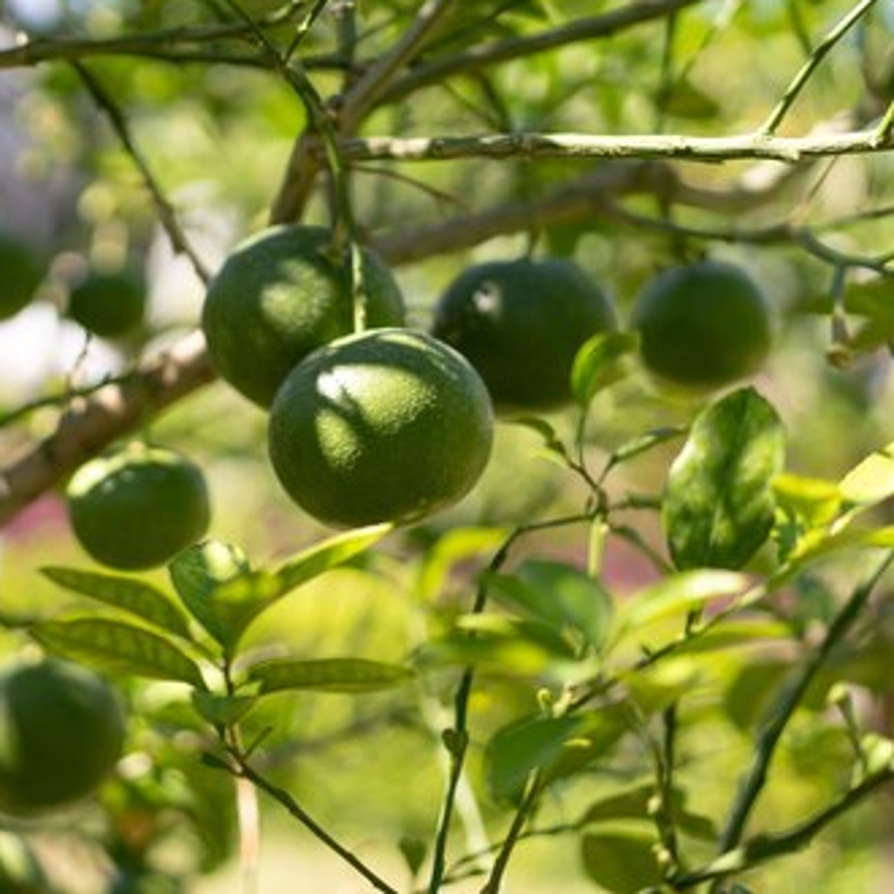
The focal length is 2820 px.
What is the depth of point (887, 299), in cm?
91.1
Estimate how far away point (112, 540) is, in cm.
100.2
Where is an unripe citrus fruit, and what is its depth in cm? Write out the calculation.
Position in the image: (380, 429)
Endpoints: (272, 453), (488, 402)
Span in the image = sqrt((488 - 272)^2 + (453 - 402)^2) = 222 px
Real span: about 6.4 cm
Distance = focal length * real span / span in the image = 2820 * 6.4 / 222 = 81.3 cm
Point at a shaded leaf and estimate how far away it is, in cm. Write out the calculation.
Position in the image: (724, 483)
Endpoints: (700, 567), (751, 388)
Span in the image = sqrt((751 - 700)^2 + (567 - 388)^2) = 186 px
Real span: about 5.1 cm
Distance = focal length * real span / span in the image = 2820 * 5.1 / 186 = 77.3 cm
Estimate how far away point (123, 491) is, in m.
1.00
